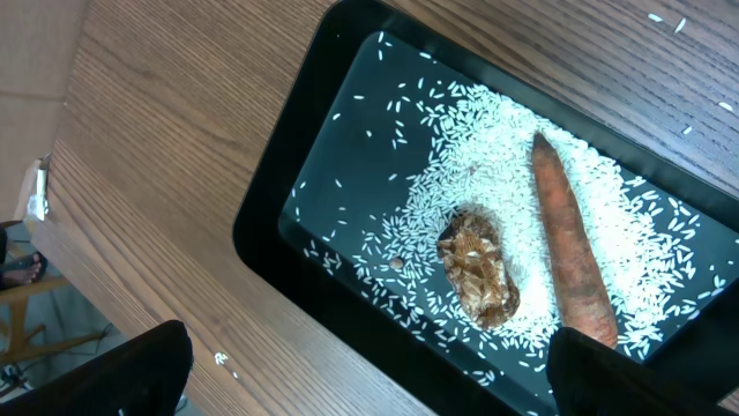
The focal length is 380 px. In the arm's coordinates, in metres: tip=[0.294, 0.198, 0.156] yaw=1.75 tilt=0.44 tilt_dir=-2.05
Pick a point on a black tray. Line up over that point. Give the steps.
Black tray: at (299, 150)
Spot straight below the gripper: (452, 223)
Gap right in the picture ≈ -0.107 m
Gap up in the picture ≈ 0.041 m
Picture right, in the arm's axes = (cos(yaw), sin(yaw)) = (cos(1.75), sin(1.75)) = (-0.178, 0.984)
Picture up, in the arm's axes = (-sin(yaw), cos(yaw)) = (-0.984, -0.178)
Move = gap right · picture right + gap up · picture up = -0.107 · (-0.178, 0.984) + 0.041 · (-0.984, -0.178) = (-0.021, -0.113) m
Target = tip + move = (0.294, 0.198) + (-0.021, -0.113) = (0.273, 0.085) m
Distance to move = √((-0.021)² + (-0.113)²) = 0.115 m
Already lined up (within 0.02 m)? 0.115 ≥ 0.02, so no
